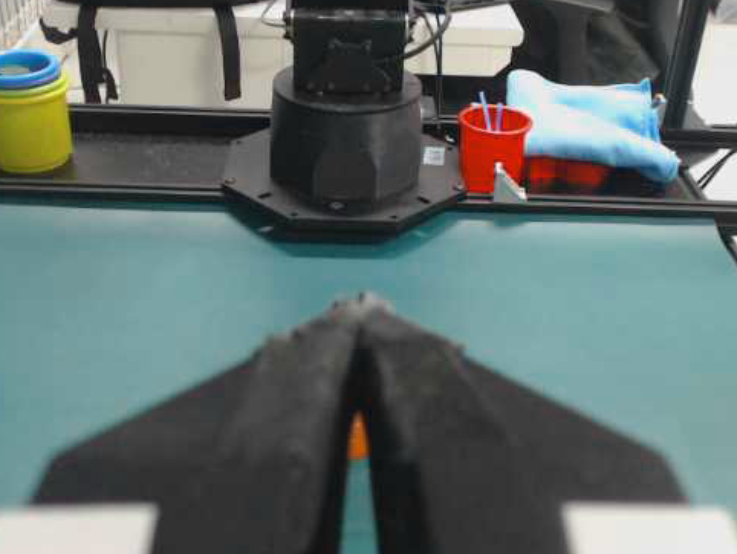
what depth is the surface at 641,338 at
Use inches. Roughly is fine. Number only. 27
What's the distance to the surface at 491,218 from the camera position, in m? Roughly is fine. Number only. 0.86
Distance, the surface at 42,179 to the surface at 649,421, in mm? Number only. 560
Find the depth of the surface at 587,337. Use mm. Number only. 689
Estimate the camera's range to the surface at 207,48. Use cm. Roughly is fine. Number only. 162
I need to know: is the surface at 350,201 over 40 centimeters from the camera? Yes.
